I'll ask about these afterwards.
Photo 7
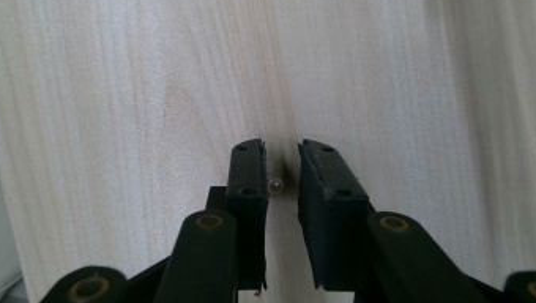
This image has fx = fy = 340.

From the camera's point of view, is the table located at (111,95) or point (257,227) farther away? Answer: table located at (111,95)
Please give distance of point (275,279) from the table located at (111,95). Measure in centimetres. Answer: 8.5
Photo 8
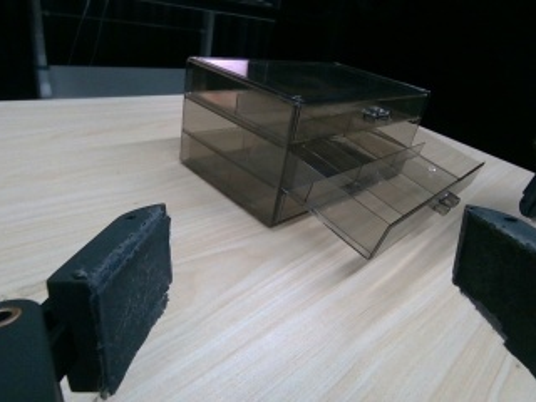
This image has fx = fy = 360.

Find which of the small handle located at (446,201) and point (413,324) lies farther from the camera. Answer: small handle located at (446,201)
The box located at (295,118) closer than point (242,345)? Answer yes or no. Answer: No
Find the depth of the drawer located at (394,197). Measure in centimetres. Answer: 40.3
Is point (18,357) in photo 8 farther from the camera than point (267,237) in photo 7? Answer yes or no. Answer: No
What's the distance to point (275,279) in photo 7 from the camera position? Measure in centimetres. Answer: 12.0
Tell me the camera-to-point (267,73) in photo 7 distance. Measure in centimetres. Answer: 11.2
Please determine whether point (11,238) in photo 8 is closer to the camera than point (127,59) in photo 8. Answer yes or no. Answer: Yes
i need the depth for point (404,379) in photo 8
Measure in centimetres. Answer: 20.5
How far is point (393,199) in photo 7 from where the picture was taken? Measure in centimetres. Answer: 11.6
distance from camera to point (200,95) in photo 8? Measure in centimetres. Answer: 32.7
